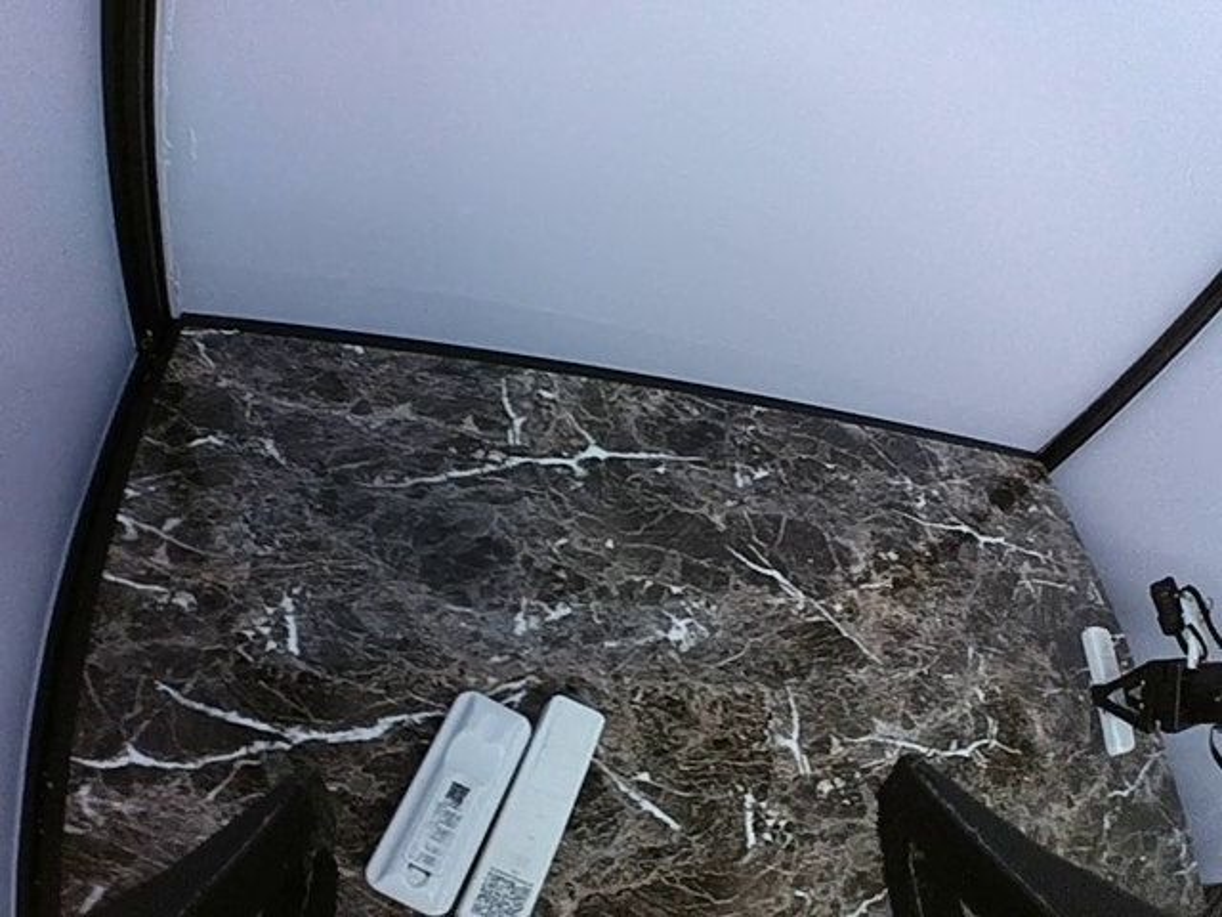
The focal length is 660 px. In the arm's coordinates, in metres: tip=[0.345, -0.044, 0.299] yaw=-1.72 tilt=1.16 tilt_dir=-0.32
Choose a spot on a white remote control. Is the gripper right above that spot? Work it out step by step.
White remote control: at (426, 851)
Spot straight below the gripper: (417, 881)
Gap right in the picture ~ 0.003 m
Gap up in the picture ~ 0.018 m
Picture right, in the arm's axes = (cos(yaw), sin(yaw)) = (cos(-1.72), sin(-1.72)) = (-0.149, -0.989)
Picture up, in the arm's axes = (-sin(yaw), cos(yaw)) = (0.989, -0.149)
Move = gap right * picture right + gap up * picture up = 0.003 * (-0.149, -0.989) + 0.018 * (0.989, -0.149) = (0.017, -0.006) m
New position = tip + move = (0.345, -0.044) + (0.017, -0.006) = (0.362, -0.050) m
Length of the move = sqrt(0.017**2 + (-0.006)**2) = 0.018 m
Lined up (within 0.02 m)? 0.018 < 0.02, so yes
